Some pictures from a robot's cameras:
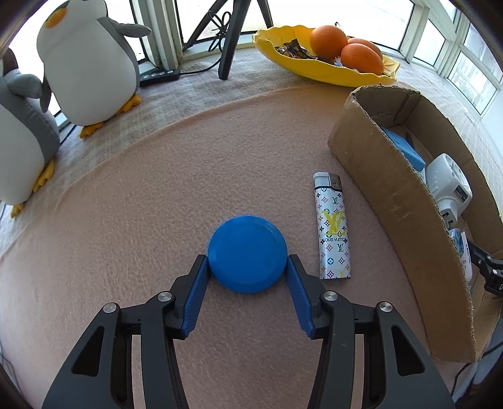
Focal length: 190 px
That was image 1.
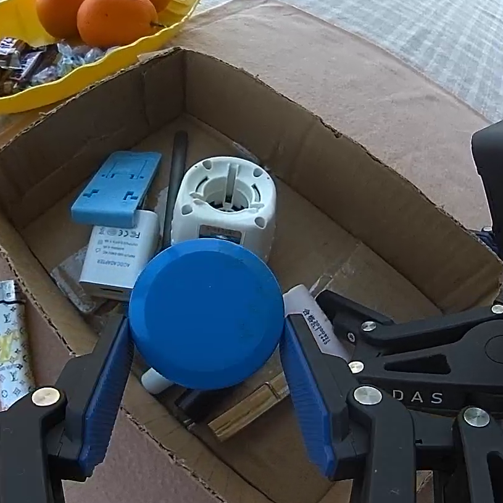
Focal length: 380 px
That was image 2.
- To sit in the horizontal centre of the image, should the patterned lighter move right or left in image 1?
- Left.
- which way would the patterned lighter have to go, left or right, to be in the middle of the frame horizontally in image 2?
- Right.
